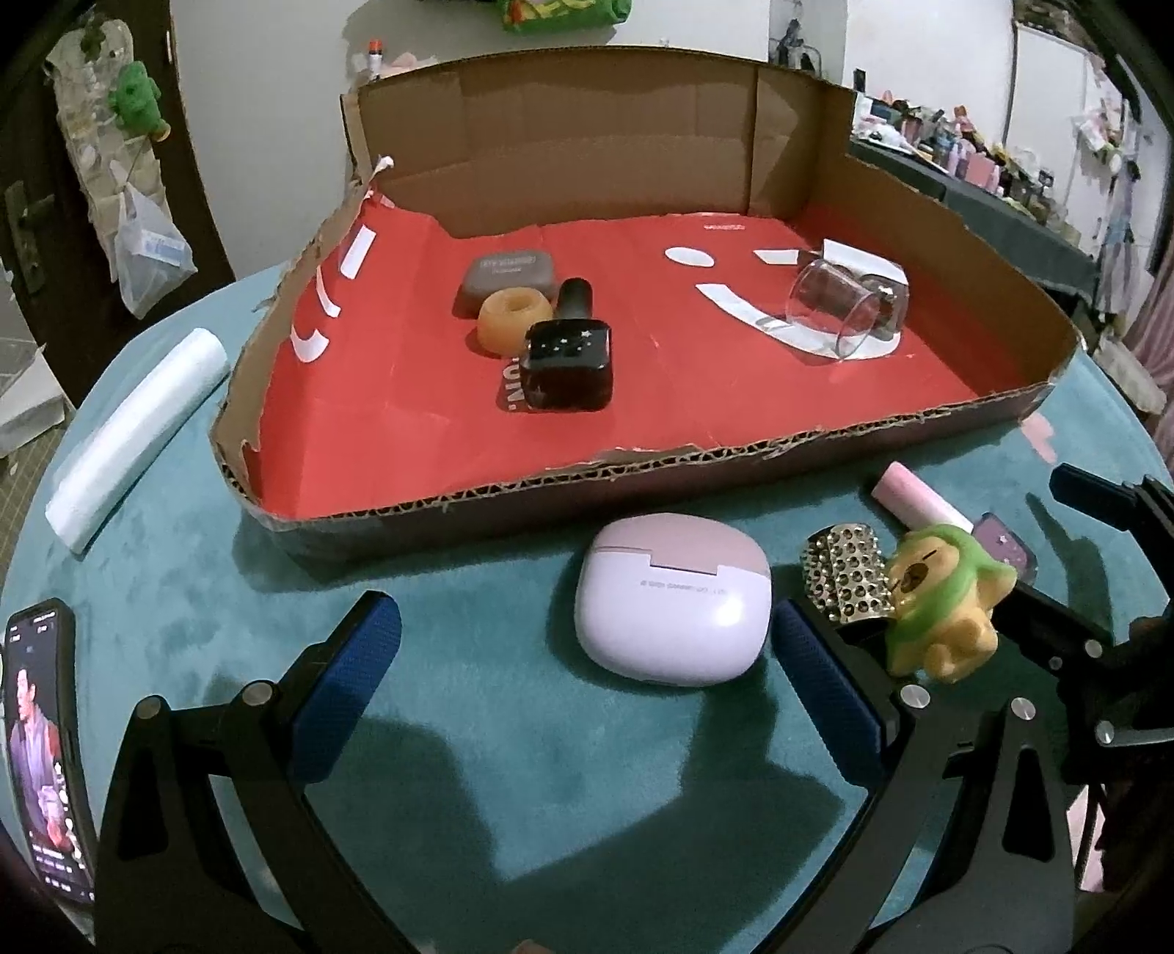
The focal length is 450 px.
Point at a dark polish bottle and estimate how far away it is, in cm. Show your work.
Position in the image: (569, 349)
Opposite edges: (525, 344), (611, 344)
Size in pixels = 611 - 525 = 86 px
True size: about 3.3 cm
Depth = focal length * true size / size in pixels = 450 * 3.3 / 86 = 17.3 cm
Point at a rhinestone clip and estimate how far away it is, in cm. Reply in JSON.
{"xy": [844, 577], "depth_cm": 10.7}
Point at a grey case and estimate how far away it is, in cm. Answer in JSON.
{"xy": [506, 276], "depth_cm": 21.4}
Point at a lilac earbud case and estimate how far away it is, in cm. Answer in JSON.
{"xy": [673, 599], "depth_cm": 10.0}
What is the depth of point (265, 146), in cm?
81.3
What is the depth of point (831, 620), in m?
0.102
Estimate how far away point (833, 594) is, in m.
0.105
